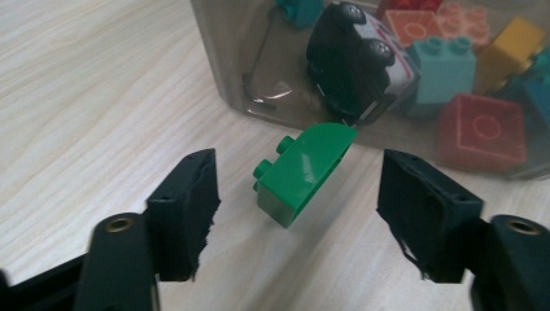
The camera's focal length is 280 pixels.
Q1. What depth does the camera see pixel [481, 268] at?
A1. 2.6 inches

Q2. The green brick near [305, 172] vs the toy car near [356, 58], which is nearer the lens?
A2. The green brick

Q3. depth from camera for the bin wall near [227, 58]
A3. 4.9 inches

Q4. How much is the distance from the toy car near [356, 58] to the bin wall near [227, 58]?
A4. 2.4 inches

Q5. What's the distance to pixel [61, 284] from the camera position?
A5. 2.4 inches

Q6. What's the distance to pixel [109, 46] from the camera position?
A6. 7.3 inches

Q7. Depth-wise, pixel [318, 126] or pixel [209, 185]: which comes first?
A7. Pixel [209, 185]

